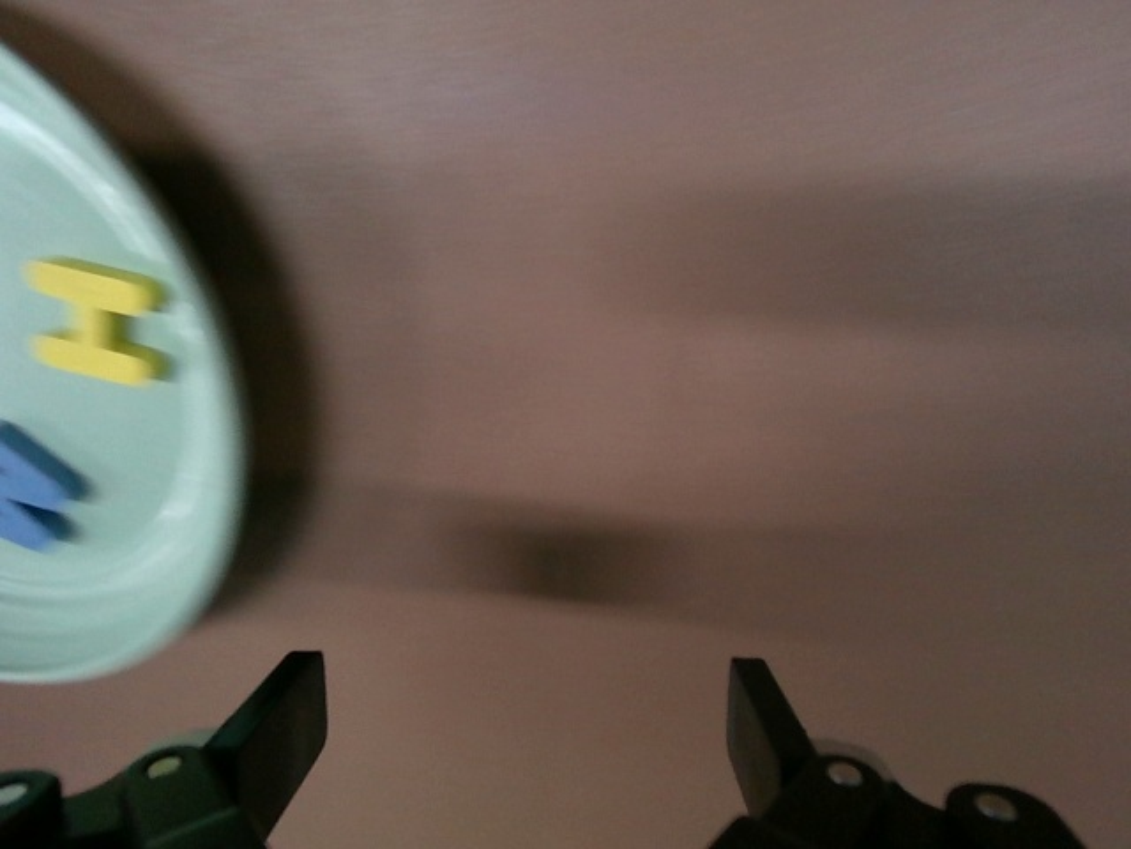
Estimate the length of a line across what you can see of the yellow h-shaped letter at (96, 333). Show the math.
True size ≈ 3.0 cm
Edge pixels: (93, 264), (99, 377)
Size in pixels = √((99 - 93)² + (377 - 264)²) = 113 px
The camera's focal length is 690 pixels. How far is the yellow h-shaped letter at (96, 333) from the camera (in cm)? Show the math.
Distance = focal length · true size / size in pixels = 690 · 3.0 / 113 = 18.3 cm
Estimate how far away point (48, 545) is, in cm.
21.3
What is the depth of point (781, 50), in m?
0.14
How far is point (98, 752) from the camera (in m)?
0.26
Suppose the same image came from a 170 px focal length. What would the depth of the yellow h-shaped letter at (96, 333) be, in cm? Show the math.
Distance = focal length · true size / size in pixels = 170 · 3.0 / 113 = 4.5 cm
